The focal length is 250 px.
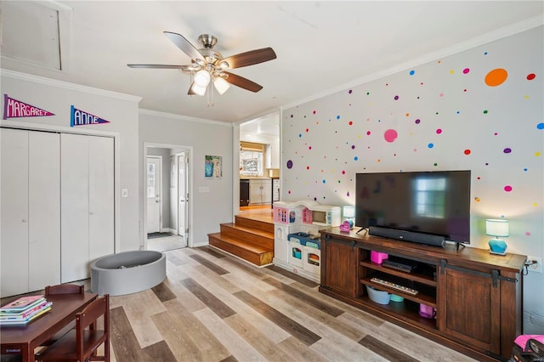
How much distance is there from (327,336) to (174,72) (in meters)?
3.38

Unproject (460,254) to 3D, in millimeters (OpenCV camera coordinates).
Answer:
(1628, 636, 2199)

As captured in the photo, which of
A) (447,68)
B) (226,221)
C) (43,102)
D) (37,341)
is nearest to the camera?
(37,341)

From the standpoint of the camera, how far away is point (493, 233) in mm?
2195

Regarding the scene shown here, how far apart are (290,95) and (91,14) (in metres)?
2.66

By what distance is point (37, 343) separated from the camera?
5.09 ft

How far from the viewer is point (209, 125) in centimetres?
568

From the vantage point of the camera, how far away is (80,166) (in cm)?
362

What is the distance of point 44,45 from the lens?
2.55 metres

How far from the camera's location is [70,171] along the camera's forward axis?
140 inches

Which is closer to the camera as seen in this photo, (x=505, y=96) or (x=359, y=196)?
(x=505, y=96)

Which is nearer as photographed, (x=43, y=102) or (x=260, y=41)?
(x=260, y=41)

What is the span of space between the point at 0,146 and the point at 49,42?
1589mm

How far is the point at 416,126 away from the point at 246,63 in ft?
6.66

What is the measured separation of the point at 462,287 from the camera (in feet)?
6.97

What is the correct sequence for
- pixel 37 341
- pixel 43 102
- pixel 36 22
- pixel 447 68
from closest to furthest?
pixel 37 341 → pixel 36 22 → pixel 447 68 → pixel 43 102

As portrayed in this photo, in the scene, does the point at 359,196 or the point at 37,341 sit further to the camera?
the point at 359,196

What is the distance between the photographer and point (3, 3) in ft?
6.34

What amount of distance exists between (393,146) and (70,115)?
435 centimetres

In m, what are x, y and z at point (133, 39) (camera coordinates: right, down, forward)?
(-1.33, -1.36, 2.44)

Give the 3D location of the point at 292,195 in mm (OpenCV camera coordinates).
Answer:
(366, 262, 4473)

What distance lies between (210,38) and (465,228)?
9.44 feet

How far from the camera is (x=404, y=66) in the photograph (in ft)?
9.73
